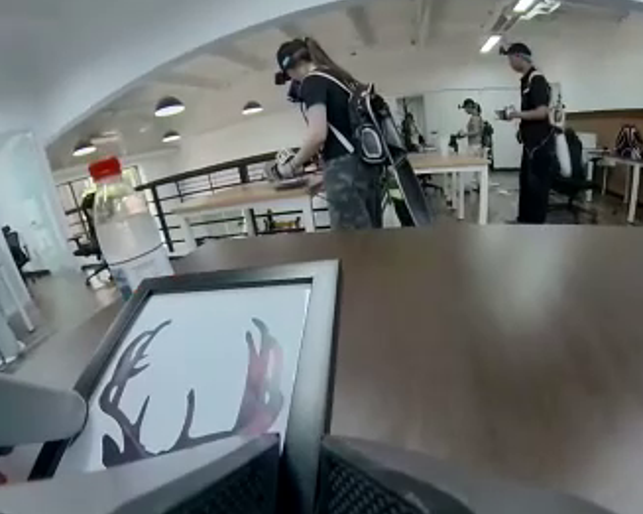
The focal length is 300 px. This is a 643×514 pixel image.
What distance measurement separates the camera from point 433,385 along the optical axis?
0.22 m

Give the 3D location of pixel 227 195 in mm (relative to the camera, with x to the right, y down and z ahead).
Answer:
(-678, -451, 2091)

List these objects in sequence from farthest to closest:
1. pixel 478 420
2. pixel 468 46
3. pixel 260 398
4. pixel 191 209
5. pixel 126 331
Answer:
pixel 468 46 > pixel 191 209 > pixel 478 420 > pixel 126 331 > pixel 260 398

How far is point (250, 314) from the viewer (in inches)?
5.87

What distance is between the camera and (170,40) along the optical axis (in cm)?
240.2

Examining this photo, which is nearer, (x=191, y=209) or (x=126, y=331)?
(x=126, y=331)

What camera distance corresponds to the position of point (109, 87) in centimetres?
272.7

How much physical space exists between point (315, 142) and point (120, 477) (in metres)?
1.55

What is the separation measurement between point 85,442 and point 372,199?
5.065 feet

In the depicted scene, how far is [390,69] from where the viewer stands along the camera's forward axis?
4659 millimetres

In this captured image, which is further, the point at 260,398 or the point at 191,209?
the point at 191,209

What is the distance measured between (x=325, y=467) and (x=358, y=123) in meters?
1.48

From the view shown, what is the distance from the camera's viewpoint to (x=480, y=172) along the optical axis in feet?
6.99

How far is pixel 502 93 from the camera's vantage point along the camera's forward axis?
14.349ft

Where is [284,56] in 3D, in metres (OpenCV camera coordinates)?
(-0.187, -1.076, 1.452)

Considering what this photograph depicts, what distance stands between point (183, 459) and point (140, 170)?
5.51 metres

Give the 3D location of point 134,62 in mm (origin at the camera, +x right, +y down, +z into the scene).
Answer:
(-1908, -2104, 2555)

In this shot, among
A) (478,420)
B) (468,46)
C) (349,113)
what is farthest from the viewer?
(468,46)

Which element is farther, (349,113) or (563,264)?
(349,113)

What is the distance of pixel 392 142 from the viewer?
1.40 m

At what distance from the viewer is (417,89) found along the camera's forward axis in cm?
470.2

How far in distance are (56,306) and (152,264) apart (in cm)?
375.9

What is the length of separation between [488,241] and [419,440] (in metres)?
0.43
